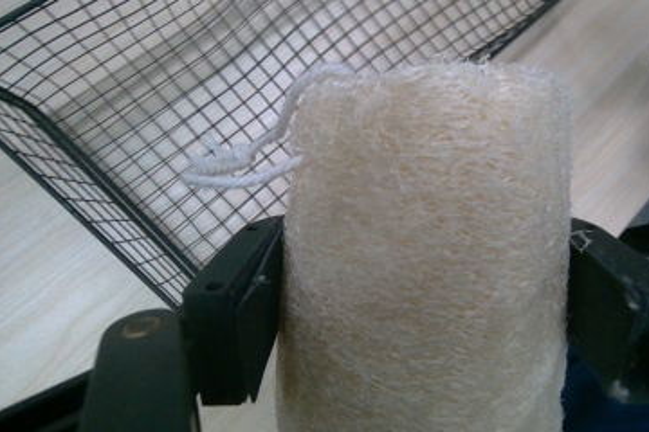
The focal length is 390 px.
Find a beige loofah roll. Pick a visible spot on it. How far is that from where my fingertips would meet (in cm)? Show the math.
Where the fingertips would meet: pixel (412, 242), depth ≈ 11.4 cm
Beige loofah roll: pixel (429, 261), depth ≈ 6.8 cm
Ahead = object depth − fingertip depth = 6.8 − 11.4 = -4.6 cm
Right of the fingertips ≈ -0.1 cm
Down from the fingertips ≈ 0.1 cm
Straight-line distance = √(ahead² + right² + down²) = √((-4.6)² + (-0.1)² + 0.1²) = 4.6 cm
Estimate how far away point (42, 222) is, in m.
0.23
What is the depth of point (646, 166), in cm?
36.8
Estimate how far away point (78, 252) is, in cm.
23.3
